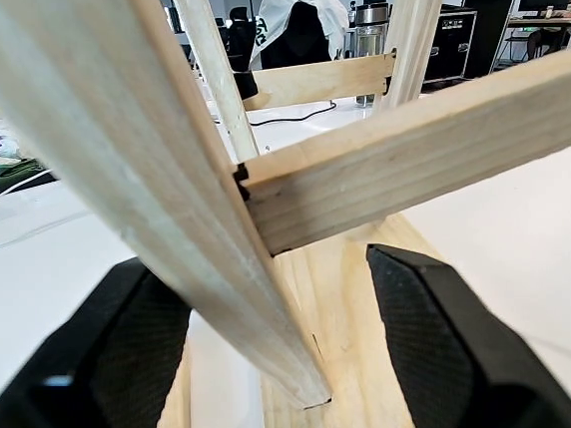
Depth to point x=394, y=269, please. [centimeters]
7.8 cm

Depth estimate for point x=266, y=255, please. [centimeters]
7.5 cm

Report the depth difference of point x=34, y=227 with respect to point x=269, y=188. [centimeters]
27.5 cm

